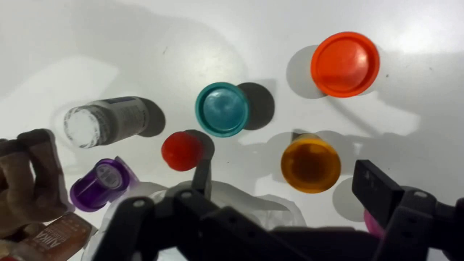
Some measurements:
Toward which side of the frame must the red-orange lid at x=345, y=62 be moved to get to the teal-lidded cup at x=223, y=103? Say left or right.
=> Left.
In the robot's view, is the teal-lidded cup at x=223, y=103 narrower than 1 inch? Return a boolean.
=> False
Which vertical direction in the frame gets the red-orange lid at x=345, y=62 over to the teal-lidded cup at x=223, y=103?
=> Down.
